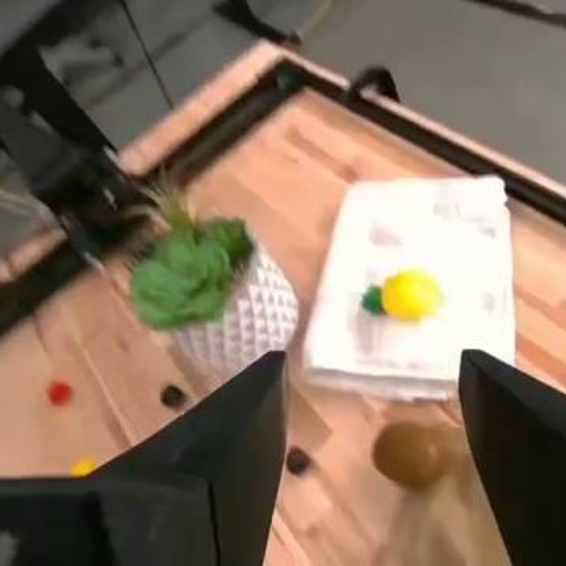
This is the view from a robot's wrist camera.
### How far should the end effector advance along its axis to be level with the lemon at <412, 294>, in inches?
About 13.7in.

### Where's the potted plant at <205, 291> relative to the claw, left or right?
Left, judging by the image.

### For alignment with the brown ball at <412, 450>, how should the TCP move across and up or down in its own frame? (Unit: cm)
In the gripper frame, pointing the fingers straight at the brown ball at <412, 450> calls for a shift of 5.4cm right and 21.9cm down.

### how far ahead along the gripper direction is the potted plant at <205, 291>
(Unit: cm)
31.7cm.

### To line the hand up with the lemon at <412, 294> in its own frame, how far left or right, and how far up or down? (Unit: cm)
To center the lemon at <412, 294> on the tool axis, the gripper moves 6.3cm right and 12.2cm down.

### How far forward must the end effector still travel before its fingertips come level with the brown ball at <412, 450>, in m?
Approximately 0.247m.

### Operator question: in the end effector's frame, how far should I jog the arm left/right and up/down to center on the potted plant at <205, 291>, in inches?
It's 4.8in left and 4.2in down in the gripper's frame.

